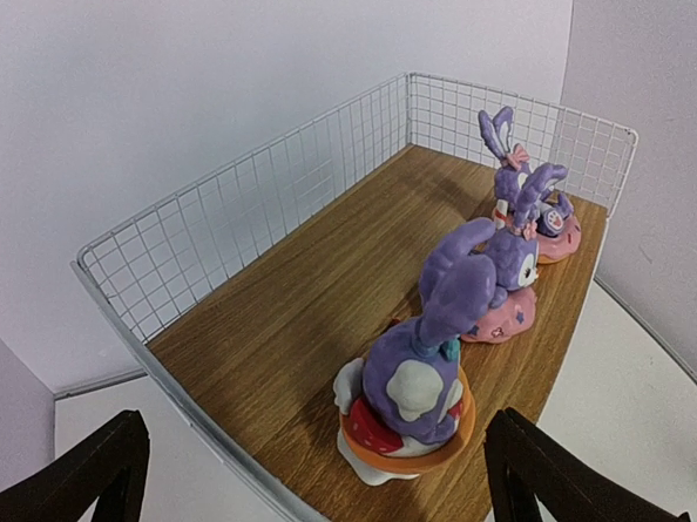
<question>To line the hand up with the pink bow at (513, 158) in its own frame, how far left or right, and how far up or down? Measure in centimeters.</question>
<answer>It's 11.7cm right and 3.5cm up.</answer>
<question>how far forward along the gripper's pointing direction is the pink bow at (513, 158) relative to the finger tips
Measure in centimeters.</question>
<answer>About 15.6cm, forward only.</answer>
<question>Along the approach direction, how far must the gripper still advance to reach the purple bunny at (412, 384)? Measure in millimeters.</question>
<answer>Roughly 9mm.</answer>
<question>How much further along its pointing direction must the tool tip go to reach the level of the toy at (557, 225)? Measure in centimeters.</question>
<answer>13.1cm.</answer>
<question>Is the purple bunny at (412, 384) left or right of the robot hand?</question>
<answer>Right, that's it.</answer>
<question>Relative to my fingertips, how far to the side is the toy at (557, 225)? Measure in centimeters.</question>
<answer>Best guess: 14.3cm right.</answer>
